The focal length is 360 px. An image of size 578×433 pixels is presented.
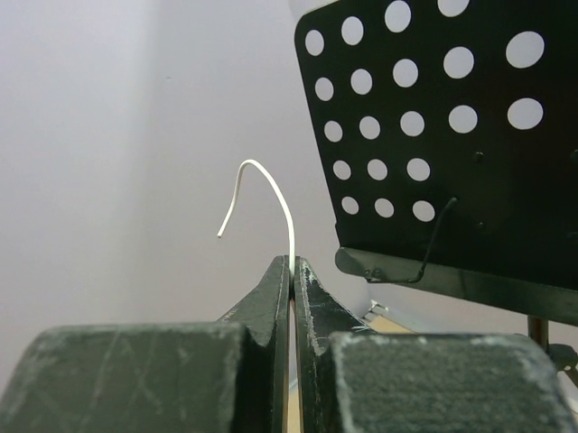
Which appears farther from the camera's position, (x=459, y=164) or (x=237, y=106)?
(x=237, y=106)

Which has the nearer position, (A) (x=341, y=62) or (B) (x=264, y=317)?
(B) (x=264, y=317)

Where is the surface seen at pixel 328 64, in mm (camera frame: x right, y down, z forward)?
(31, -151, 338)

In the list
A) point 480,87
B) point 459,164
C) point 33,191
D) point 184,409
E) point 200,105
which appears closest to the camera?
point 184,409

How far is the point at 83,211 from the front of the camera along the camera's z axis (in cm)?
56.7

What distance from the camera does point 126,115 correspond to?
579 millimetres

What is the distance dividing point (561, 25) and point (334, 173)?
0.744 ft

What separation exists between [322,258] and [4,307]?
24.24 inches

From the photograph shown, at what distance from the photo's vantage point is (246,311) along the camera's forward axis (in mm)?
87

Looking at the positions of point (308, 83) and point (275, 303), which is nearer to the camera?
point (275, 303)

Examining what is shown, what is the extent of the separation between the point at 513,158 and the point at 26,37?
0.623 meters

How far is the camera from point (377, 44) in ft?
0.979

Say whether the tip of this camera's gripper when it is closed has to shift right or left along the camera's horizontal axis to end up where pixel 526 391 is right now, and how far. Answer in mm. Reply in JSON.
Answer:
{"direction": "right", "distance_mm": 21}

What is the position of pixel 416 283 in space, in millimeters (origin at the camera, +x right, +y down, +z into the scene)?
(120, 62, 354)

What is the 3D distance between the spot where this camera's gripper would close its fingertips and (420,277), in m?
0.222

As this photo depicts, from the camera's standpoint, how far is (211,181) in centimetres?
68.2

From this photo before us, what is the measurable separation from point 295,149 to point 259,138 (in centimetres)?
9.2

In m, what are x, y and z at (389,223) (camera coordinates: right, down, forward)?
(0.099, 0.001, 0.378)

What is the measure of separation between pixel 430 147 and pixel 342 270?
17.3 centimetres

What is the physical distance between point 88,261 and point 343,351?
65.2 centimetres

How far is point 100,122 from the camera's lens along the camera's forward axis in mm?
559

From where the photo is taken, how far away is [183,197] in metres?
0.656

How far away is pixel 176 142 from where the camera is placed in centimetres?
63.2

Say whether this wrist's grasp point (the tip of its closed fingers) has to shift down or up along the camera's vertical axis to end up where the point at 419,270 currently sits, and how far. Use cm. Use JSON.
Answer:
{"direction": "down", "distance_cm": 2.7}

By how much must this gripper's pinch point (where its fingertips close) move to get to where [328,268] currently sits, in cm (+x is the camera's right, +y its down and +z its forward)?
(8.2, 9.9, 74.5)

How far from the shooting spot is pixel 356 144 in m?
0.360

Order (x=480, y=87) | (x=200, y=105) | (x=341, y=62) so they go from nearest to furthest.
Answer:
1. (x=480, y=87)
2. (x=341, y=62)
3. (x=200, y=105)
